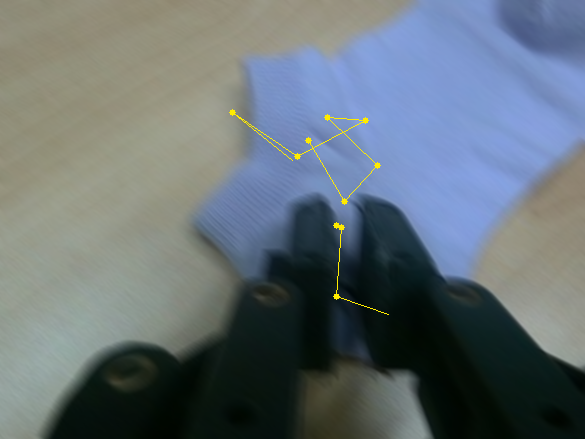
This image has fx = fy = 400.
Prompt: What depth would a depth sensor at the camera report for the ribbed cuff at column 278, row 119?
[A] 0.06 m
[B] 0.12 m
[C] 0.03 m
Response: [B]

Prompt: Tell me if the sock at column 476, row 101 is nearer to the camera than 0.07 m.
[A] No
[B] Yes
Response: [A]

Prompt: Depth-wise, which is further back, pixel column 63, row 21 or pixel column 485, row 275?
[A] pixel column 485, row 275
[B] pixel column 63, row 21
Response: [B]

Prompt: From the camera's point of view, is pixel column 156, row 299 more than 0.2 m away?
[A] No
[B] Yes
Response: [A]

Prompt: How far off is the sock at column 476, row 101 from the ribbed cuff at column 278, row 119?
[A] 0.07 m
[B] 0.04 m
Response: [A]

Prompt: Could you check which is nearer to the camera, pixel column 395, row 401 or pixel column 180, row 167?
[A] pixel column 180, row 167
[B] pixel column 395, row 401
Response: [B]

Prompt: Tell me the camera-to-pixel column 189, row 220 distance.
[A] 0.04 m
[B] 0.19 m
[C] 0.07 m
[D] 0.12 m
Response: [D]

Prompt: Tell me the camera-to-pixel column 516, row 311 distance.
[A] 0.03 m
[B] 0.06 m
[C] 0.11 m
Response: [C]

